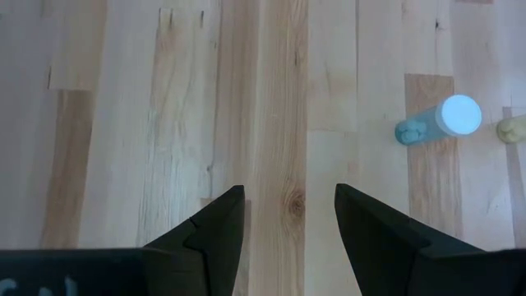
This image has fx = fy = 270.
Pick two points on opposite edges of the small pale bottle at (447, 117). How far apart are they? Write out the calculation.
True size ≈ 6.2 cm
Edge pixels: (396, 126), (480, 112)
Size in pixels = √((480 − 396)² + (126 − 112)²) = 85 px
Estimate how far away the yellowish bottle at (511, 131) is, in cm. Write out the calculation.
True size ≈ 2.1 cm
Edge pixels: (511, 118), (511, 142)
Size in pixels = 142 − 118 = 24 px
Depth = focal length × true size ÷ size in pixels = 270 × 2.1 ÷ 24 = 23.6 cm
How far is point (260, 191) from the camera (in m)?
0.216
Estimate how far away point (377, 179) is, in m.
0.223
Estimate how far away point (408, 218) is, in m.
0.074
